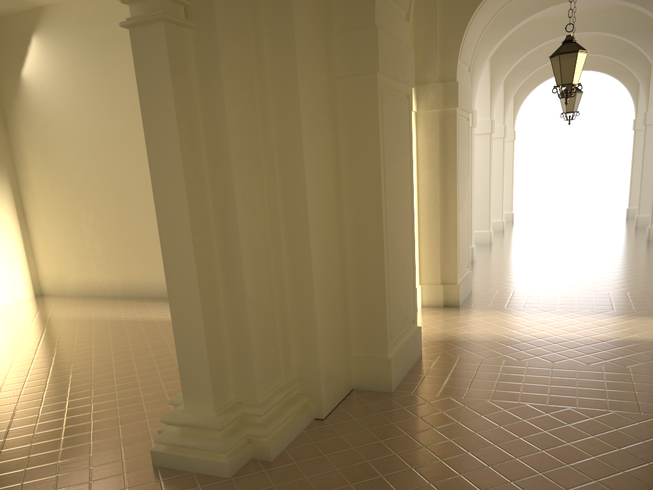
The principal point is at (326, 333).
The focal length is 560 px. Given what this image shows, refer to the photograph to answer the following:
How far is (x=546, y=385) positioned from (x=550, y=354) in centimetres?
121

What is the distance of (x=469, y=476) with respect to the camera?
479 centimetres

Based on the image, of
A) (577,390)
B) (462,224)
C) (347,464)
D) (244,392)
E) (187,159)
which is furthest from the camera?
(462,224)

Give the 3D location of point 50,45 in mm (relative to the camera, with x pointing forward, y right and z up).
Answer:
(12808, -6326, 6614)

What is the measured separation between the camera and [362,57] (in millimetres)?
5834

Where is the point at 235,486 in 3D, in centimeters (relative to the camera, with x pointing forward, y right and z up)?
(490, -80, -134)

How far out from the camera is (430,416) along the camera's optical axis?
6.01 meters

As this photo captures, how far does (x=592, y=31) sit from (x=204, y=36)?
1582 centimetres

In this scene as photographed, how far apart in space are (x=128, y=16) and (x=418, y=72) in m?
6.52

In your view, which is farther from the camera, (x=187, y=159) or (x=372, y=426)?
(x=372, y=426)

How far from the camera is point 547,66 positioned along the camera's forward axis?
23.5 metres

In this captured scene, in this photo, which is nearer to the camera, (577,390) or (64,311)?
(577,390)

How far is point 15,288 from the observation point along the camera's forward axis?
14.5 m

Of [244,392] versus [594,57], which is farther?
[594,57]

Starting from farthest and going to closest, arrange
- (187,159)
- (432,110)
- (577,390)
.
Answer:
(432,110)
(577,390)
(187,159)

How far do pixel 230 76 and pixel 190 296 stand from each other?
1.92 m

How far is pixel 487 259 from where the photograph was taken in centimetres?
1580

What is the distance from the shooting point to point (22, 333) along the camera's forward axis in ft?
36.1

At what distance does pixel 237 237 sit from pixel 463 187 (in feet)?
23.0

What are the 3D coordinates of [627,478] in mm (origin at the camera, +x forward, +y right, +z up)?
(4608, 2481, -1188)

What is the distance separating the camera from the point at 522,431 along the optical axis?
553cm

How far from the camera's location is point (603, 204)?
3193 cm

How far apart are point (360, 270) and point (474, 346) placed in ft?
8.70
